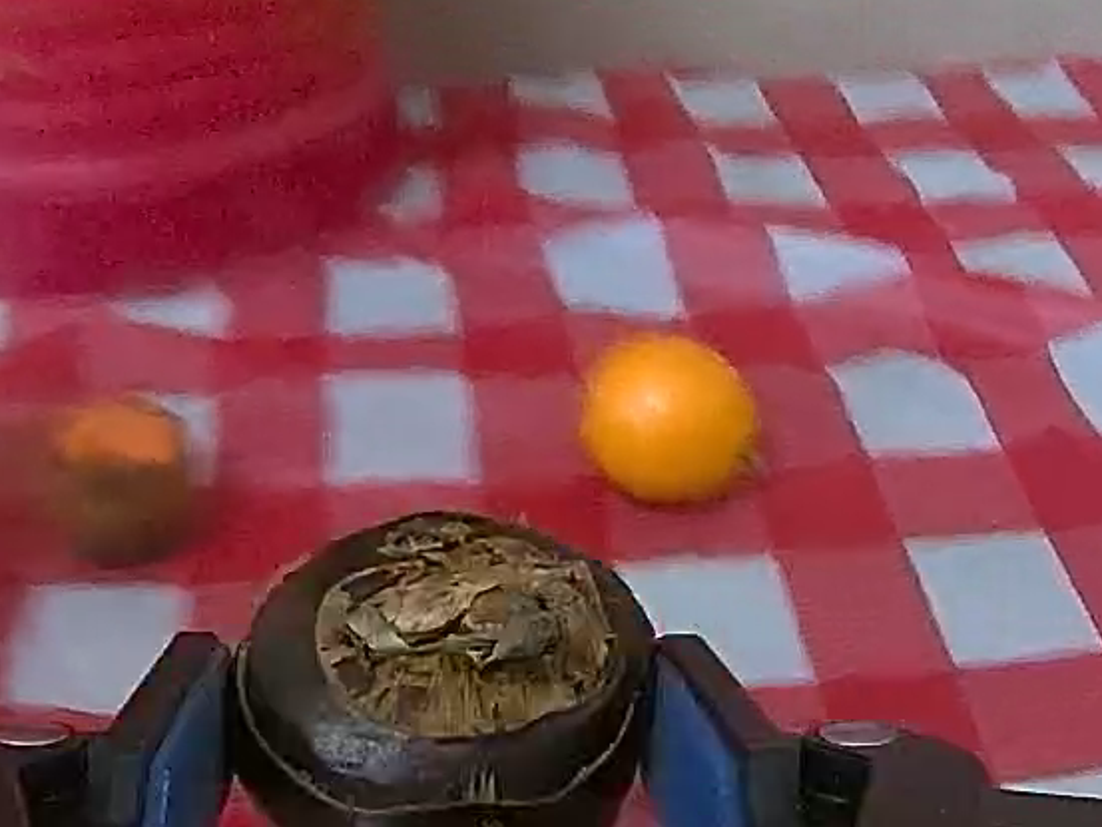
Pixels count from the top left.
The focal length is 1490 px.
> Please work out how wide the orange at [668, 423] is.
1) 13.3 centimetres 2) 26.2 centimetres 3) 3.4 centimetres 4) 6.8 centimetres
3)
> How far off is the orange at [668, 423] from whoever took this picture?
1) 18.6 centimetres 2) 12.3 centimetres 3) 28.0 centimetres
3)
